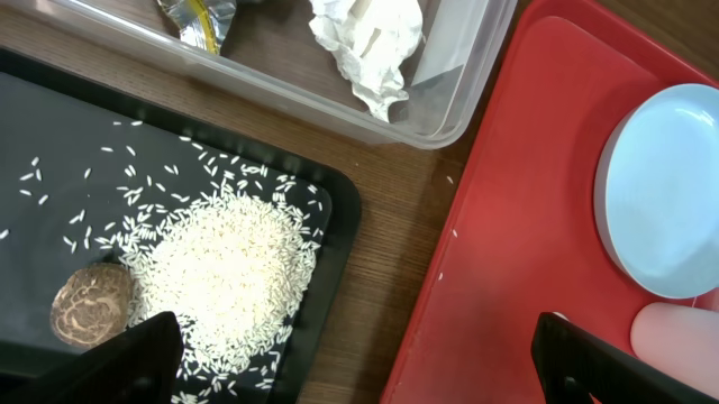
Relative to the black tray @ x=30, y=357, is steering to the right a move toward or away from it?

away from

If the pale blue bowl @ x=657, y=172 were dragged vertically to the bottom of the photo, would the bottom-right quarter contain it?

yes

